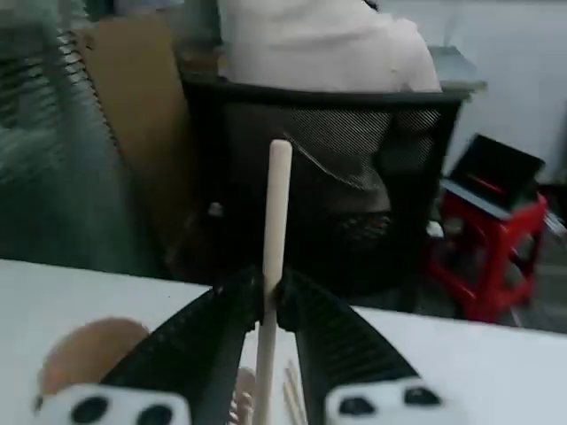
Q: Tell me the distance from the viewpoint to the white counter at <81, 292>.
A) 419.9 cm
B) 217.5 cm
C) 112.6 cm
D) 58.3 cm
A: D) 58.3 cm
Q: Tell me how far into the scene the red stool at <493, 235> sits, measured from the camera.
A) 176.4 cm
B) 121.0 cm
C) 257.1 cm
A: B) 121.0 cm
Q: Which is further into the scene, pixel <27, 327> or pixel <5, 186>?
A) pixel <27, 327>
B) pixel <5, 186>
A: B) pixel <5, 186>
